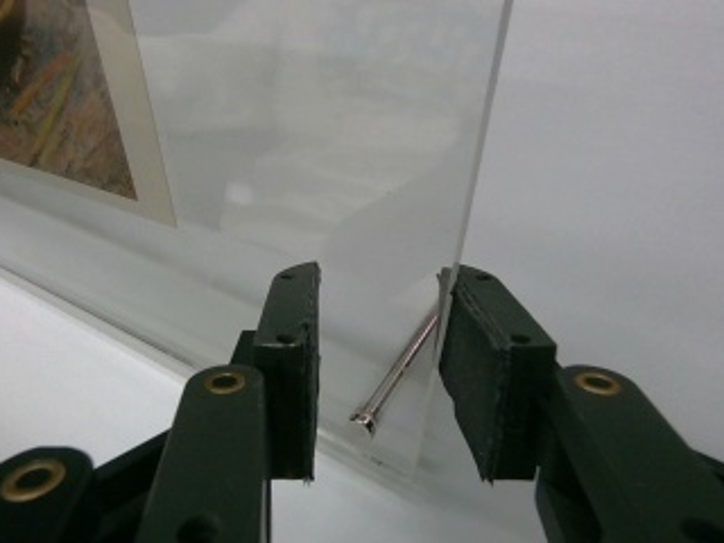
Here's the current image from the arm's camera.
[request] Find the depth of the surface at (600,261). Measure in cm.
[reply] 17.5 centimeters
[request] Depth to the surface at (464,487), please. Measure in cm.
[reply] 13.5 centimeters
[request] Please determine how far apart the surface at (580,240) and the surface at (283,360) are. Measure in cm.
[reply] 14.1 centimeters
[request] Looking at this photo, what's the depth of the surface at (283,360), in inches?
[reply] 3.0 inches
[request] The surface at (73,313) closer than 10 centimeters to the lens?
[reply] no
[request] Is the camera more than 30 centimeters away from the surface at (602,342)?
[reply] no
